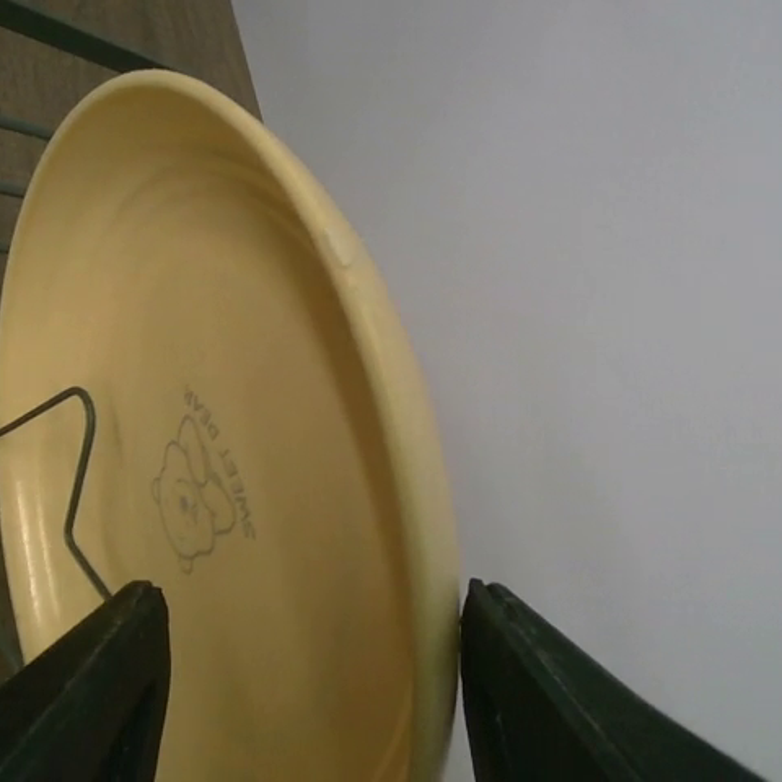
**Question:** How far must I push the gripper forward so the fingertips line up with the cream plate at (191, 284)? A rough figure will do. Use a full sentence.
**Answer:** The fingertips would draw even with the cream plate at (191, 284) after a forward move of 4 in.

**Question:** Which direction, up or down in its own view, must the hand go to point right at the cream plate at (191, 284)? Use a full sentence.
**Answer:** To line up on the cream plate at (191, 284), the camera view shows the gripper should go up.

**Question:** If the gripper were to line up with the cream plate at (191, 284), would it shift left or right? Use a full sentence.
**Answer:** The side of the gripper that the cream plate at (191, 284) is on is the left.

